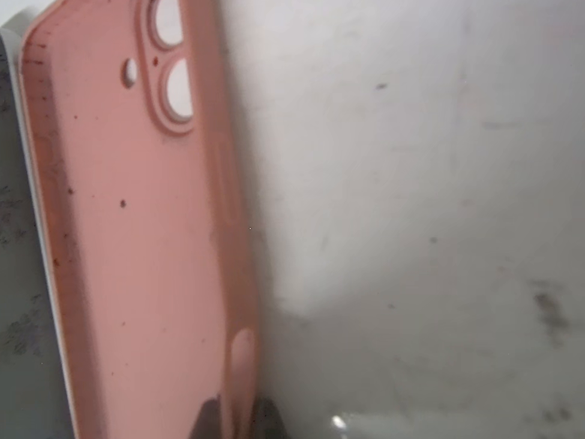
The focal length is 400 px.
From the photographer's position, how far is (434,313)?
3.16 inches

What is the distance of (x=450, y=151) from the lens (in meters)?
0.07

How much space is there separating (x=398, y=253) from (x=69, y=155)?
0.333ft

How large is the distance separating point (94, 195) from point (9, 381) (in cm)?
9.1

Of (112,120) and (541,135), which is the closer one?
(541,135)

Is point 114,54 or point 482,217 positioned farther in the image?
point 114,54

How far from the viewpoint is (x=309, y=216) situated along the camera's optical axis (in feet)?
0.29

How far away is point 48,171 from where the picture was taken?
121 millimetres

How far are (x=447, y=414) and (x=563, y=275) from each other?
1.22 inches

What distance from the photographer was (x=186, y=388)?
10.8cm

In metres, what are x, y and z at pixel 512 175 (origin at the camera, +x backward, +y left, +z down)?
(-0.071, -0.035, -0.007)

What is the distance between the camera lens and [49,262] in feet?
0.40

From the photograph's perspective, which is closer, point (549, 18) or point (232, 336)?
point (549, 18)

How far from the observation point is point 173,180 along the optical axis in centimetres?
9.9

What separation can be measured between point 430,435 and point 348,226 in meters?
0.04

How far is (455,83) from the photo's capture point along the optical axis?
7.3 centimetres

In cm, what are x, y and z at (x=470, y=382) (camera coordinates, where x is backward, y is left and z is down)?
(-7.9, -3.1, 2.7)
